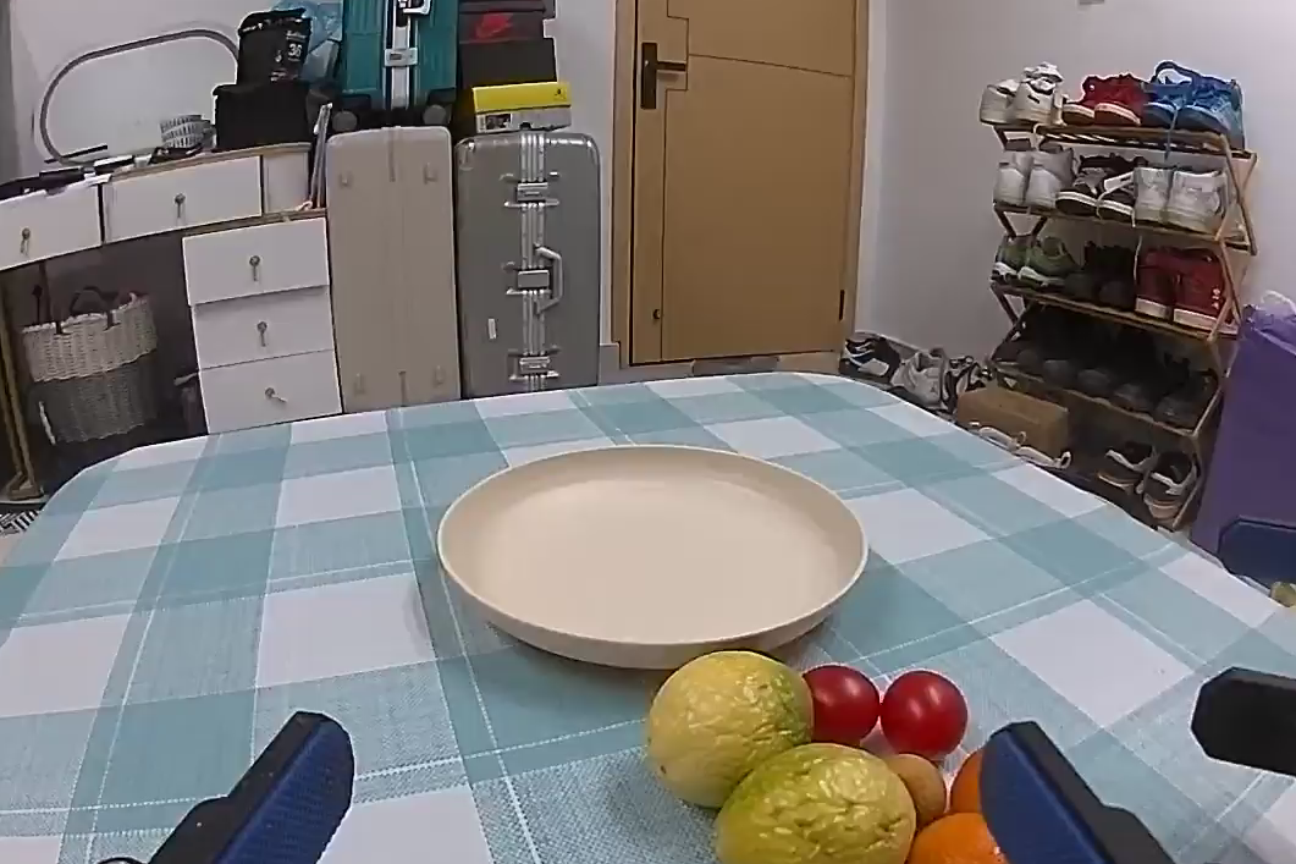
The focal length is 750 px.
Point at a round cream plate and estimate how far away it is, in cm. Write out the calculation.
Position in the image: (633, 556)
Endpoints: (440, 557), (865, 557)
Span in pixels = 865 − 440 = 425 px
Real span ≈ 21.1 cm
Distance = focal length × real span / span in pixels = 750 × 21.1 / 425 = 37.2 cm
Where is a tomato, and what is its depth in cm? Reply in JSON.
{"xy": [925, 716], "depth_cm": 25.6}
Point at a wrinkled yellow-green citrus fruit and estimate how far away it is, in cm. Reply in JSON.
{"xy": [816, 832], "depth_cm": 18.4}
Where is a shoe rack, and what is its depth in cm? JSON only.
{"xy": [1230, 242], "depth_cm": 134.5}
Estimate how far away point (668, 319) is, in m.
2.661
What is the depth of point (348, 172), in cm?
162.8
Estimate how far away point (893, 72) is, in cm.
249.4
